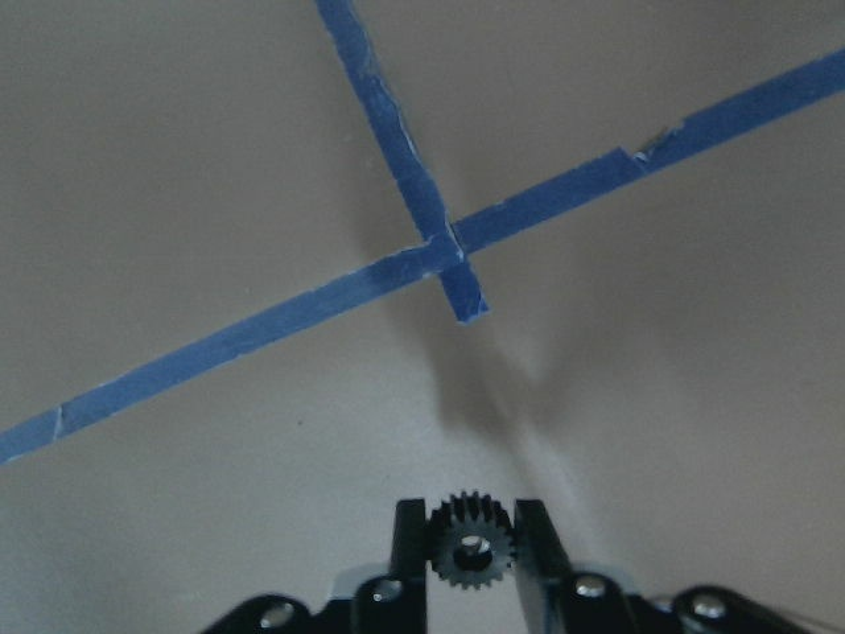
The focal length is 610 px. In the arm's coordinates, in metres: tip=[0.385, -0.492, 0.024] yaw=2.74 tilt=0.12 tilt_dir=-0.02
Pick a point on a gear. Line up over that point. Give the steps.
Gear: pixel (470, 534)
Where the gripper would land: (470, 538)
Gap right in the picture: about 0.001 m
Gap up in the picture: about 0.009 m
Picture right, in the arm's axes = (cos(yaw), sin(yaw)) = (cos(2.74), sin(2.74)) = (-0.920, 0.391)
Picture up, in the arm's axes = (-sin(yaw), cos(yaw)) = (-0.391, -0.920)
Move = gap right * picture right + gap up * picture up = 0.001 * (-0.920, 0.391) + 0.009 * (-0.391, -0.920) = (-0.004, -0.008) m
Target = tip + move = (0.385, -0.492) + (-0.004, -0.008) = (0.381, -0.500) m
Length of the move = sqrt((-0.004)^2 + (-0.008)^2) = 0.009 m
Lined up before the move (within 0.02 m)? 0.009 < 0.02, so yes
